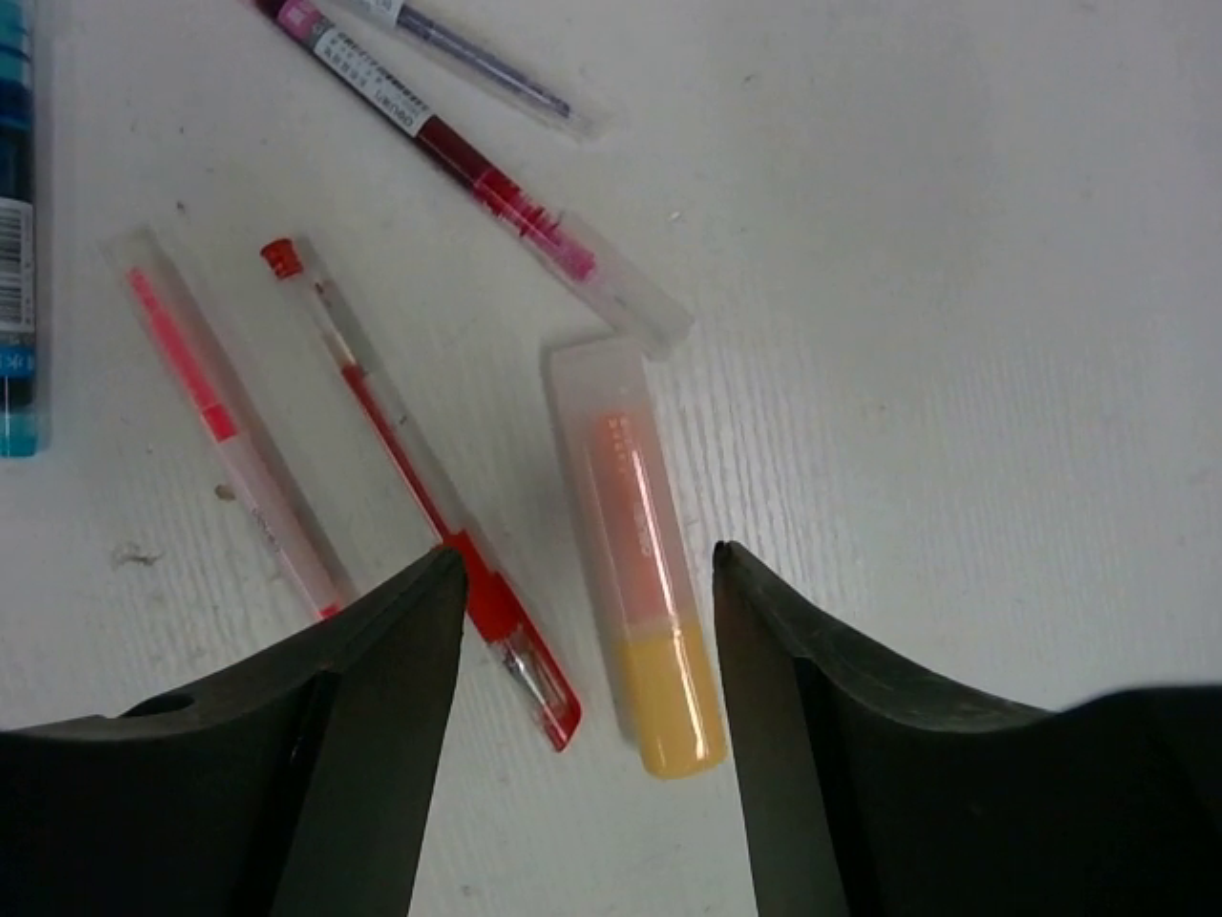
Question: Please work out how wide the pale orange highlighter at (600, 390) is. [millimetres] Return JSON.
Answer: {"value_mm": 25}

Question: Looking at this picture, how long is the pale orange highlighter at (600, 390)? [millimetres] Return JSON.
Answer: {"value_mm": 116}

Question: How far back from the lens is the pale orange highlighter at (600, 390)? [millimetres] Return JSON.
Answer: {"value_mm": 197}

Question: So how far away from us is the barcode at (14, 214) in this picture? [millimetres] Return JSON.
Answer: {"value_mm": 172}

